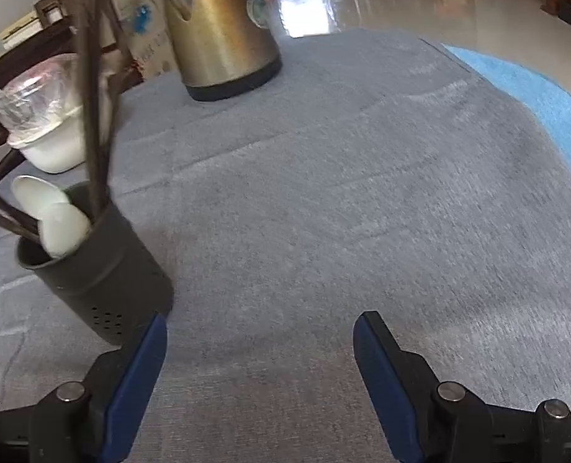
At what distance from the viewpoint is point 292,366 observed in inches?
8.80

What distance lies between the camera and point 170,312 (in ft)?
0.896

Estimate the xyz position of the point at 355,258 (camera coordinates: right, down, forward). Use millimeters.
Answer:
(50, 19, 270)

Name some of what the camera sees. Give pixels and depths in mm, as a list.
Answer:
- brass-coloured kettle (219, 26): 447 mm
- holder (102, 275): 213 mm

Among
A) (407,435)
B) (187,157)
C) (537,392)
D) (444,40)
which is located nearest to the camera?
(407,435)

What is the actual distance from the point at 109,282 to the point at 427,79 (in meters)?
0.415

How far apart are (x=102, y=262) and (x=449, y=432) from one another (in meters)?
0.203

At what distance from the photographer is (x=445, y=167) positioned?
30.9 centimetres

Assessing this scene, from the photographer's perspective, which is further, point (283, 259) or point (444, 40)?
point (444, 40)

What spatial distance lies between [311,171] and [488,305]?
0.198 metres

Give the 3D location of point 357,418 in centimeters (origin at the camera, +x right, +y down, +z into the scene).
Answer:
(4.1, 10.4, 19.2)

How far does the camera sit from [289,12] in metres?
3.025

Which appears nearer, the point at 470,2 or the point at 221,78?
the point at 221,78

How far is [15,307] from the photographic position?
1.036ft

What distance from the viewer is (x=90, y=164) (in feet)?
0.619

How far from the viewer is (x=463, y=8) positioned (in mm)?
2308

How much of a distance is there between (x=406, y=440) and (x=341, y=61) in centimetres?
53.8

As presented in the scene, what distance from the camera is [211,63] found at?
47.9cm
